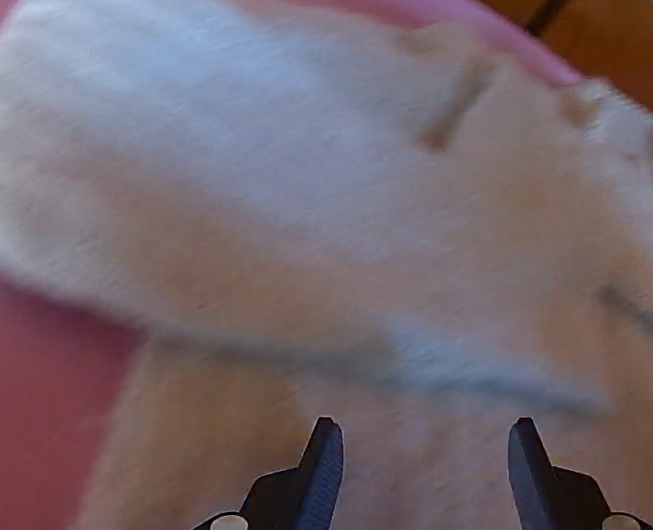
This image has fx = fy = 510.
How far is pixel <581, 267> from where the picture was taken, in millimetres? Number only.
222
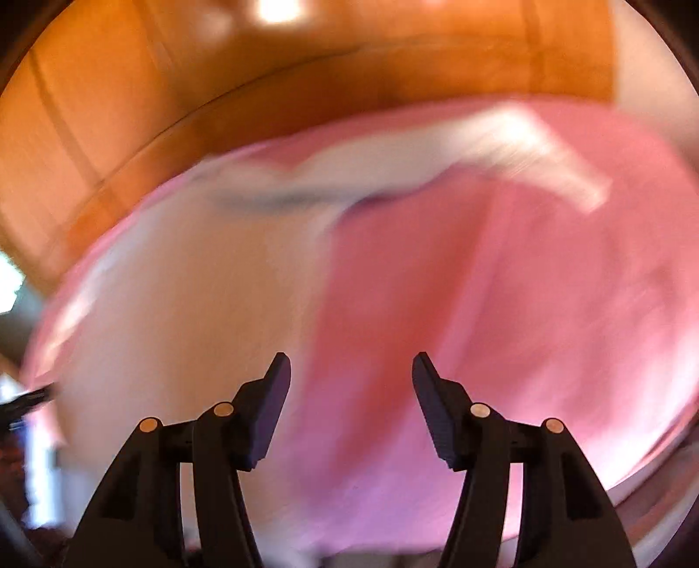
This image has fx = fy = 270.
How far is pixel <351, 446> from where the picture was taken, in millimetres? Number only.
124
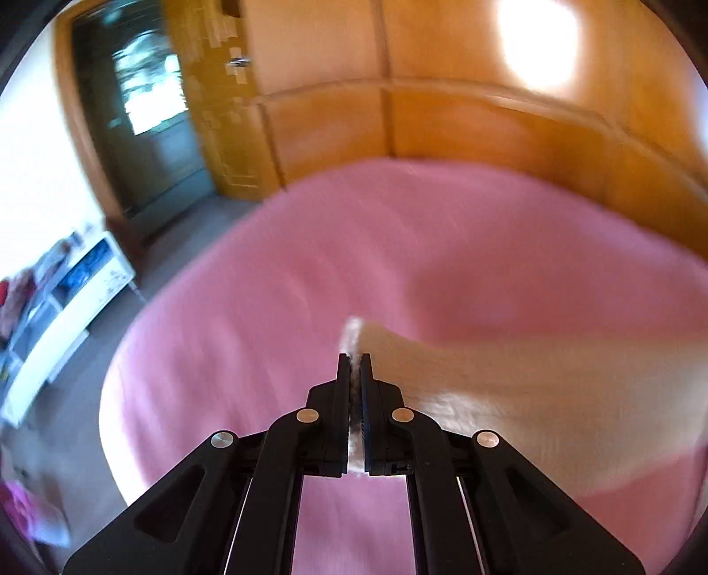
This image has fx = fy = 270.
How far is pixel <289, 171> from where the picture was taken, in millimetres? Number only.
608
